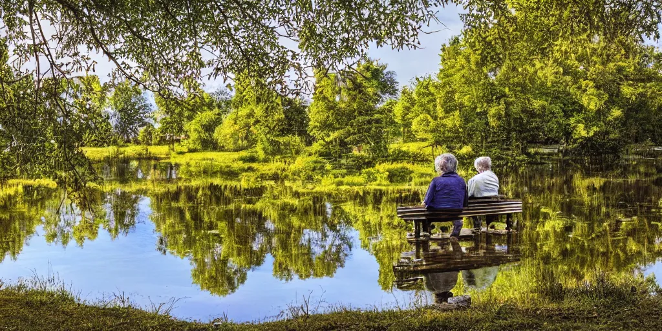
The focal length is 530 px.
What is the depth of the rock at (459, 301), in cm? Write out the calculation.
Edges: (448, 299), (471, 301)
True span: about 20.9 cm
Apparent span = sqrt((471 - 448)^2 + (301 - 299)^2) = 23 px
Depth = focal length * true span / apparent span = 530 * 20.9 / 23 = 481.6 cm
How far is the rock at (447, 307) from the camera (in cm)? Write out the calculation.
Edges: (430, 307), (460, 307)
True span: about 26.1 cm
Apparent span = 460 - 430 = 30 px
Depth = focal length * true span / apparent span = 530 * 26.1 / 30 = 461.1 cm
